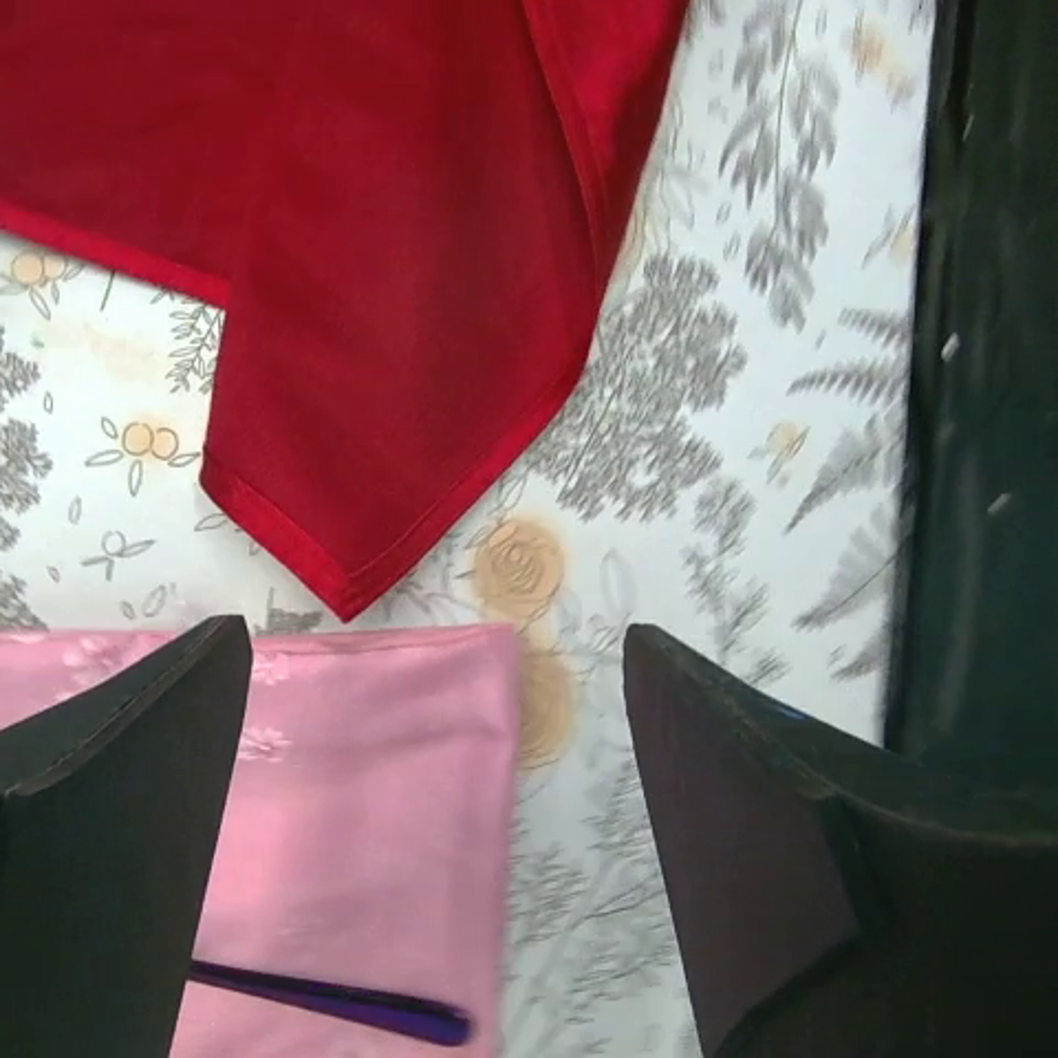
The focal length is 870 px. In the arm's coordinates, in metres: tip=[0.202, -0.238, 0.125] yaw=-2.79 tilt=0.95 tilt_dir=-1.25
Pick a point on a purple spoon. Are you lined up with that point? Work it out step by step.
Purple spoon: pixel (406, 1015)
Spot straight below the gripper: (420, 625)
Error right in the image ≈ -0.003 m
Error up in the image ≈ -0.112 m
Image right, in the arm's axes = (cos(yaw), sin(yaw)) = (cos(-2.79), sin(-2.79)) = (-0.939, -0.344)
Image up, in the arm's axes = (-sin(yaw), cos(yaw)) = (0.344, -0.939)
Move = error right · image right + error up · image up = -0.003 · (-0.939, -0.344) + (-0.112) · (0.344, -0.939) = (-0.036, 0.106) m
Target = tip + move = (0.202, -0.238) + (-0.036, 0.106) = (0.166, -0.132) m
Length of the move = √((-0.036)² + 0.106²) = 0.112 m
Lined up (within 0.02 m)? 0.112 ≥ 0.02, so no
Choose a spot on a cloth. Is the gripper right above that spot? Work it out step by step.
Cloth: pixel (362, 843)
Spot straight below the gripper: (420, 625)
Error right in the image ≈ -0.015 m
Error up in the image ≈ -0.062 m
Image right, in the arm's axes = (cos(yaw), sin(yaw)) = (cos(-2.79), sin(-2.79)) = (-0.939, -0.344)
Image up, in the arm's axes = (-sin(yaw), cos(yaw)) = (0.344, -0.939)
Move = error right · image right + error up · image up = -0.015 · (-0.939, -0.344) + (-0.062) · (0.344, -0.939) = (-0.007, 0.063) m
Target = tip + move = (0.202, -0.238) + (-0.007, 0.063) = (0.195, -0.175) m
Length of the move = √((-0.007)² + 0.063²) = 0.063 m
Lined up (within 0.02 m)? 0.063 ≥ 0.02, so no
